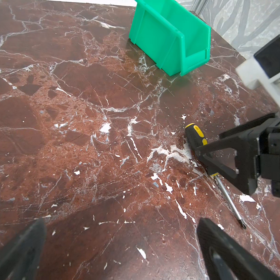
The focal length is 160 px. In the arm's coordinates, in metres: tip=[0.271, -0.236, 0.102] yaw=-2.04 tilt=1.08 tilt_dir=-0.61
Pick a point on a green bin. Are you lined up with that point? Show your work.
Green bin: pixel (169, 36)
Spot straight below the gripper: (98, 240)
Error right in the picture ≈ 0.107 m
Error up in the picture ≈ 0.317 m
Picture right, in the arm's axes = (cos(yaw), sin(yaw)) = (cos(-2.04), sin(-2.04)) = (-0.452, -0.892)
Picture up, in the arm's axes = (-sin(yaw), cos(yaw)) = (0.892, -0.452)
Move = error right · picture right + error up · picture up = 0.107 · (-0.452, -0.892) + 0.317 · (0.892, -0.452) = (0.234, -0.239) m
New position = tip + move = (0.271, -0.236) + (0.234, -0.239) = (0.505, -0.475) m
Distance to move = √(0.234² + (-0.239)²) = 0.334 m
Lined up (within 0.02 m)? 0.334 ≥ 0.02, so no
